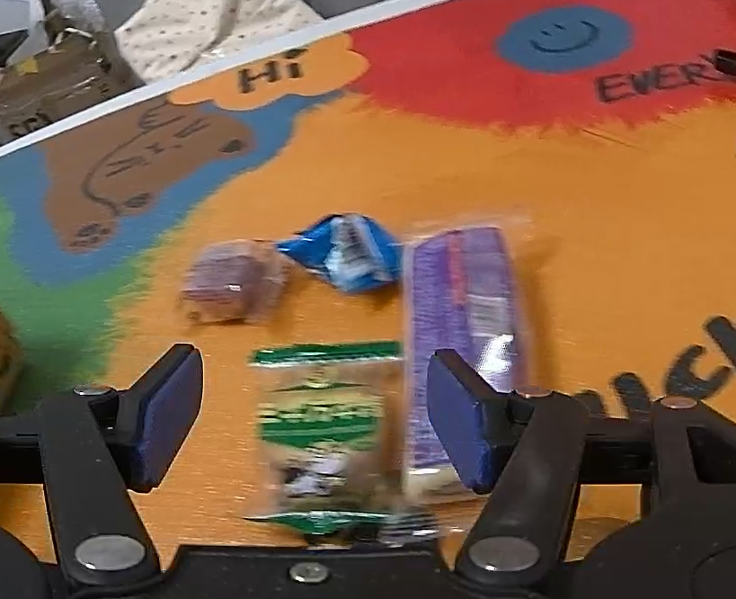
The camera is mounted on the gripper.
> Camera-wise, the purple packet at (465,317) or the blue wrapper at (346,251), which is closer?
the purple packet
> Quick sanity check: the colourful table mat at (605,235) more than 20 centimeters out from the camera?
yes
> How far do you reckon the green-labelled snack packet at (323,428) is from the colourful table mat at (605,235)? (Unit: centimeters)
about 16 centimeters
> Tell me which of the reddish-brown packet at (232,289) and the green-labelled snack packet at (323,428) sits nearer to the lens.
the green-labelled snack packet
